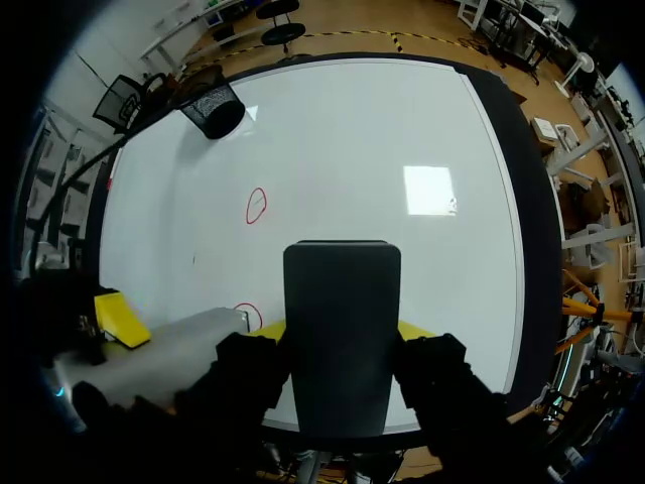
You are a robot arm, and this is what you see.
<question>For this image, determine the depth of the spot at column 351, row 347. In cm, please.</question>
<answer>9.1 centimetres</answer>
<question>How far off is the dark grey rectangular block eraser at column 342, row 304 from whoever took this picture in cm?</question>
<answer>9.1 centimetres</answer>
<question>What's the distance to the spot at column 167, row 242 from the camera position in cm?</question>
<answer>25.8 centimetres</answer>
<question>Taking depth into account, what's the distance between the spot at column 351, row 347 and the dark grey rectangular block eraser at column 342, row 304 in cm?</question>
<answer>2.2 centimetres</answer>
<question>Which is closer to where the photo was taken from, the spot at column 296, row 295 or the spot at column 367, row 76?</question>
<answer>The spot at column 296, row 295</answer>
